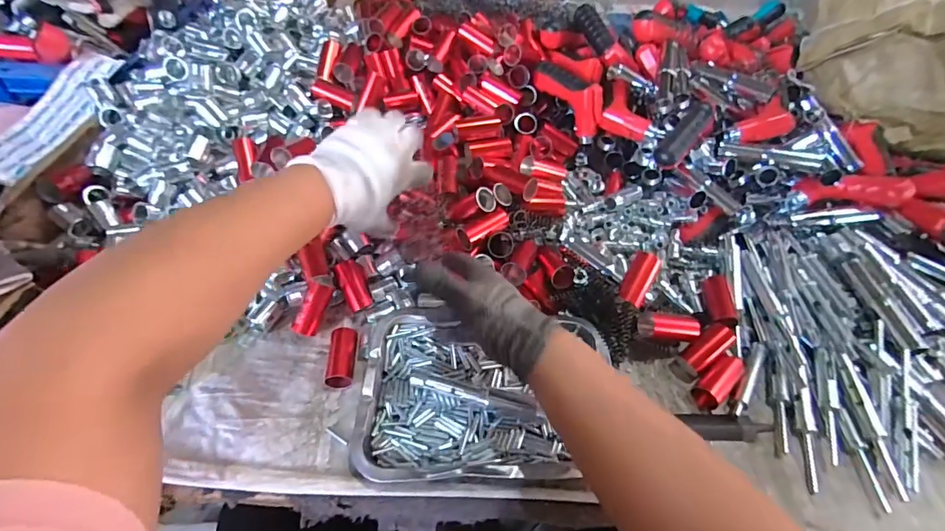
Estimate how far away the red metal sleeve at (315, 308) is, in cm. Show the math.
Endpoints: (323, 283), (301, 335)
Physical size ≈ 6.5 cm
Size in pixels = √((323 − 301)² + (335 − 283)²) = 56 px
Focal length ≈ 440 px
Depth = focal length × physical size ÷ size in pixels = 440 × 6.5 ÷ 56 = 51.1 cm
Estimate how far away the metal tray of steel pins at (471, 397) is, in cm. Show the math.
Endpoints: (349, 456), (569, 456)
Physical size ≈ 22.8 cm
Size in pixels = 569 − 349 = 220 px
Depth = focal length × physical size ÷ size in pixels = 440 × 22.8 ÷ 220 = 45.6 cm
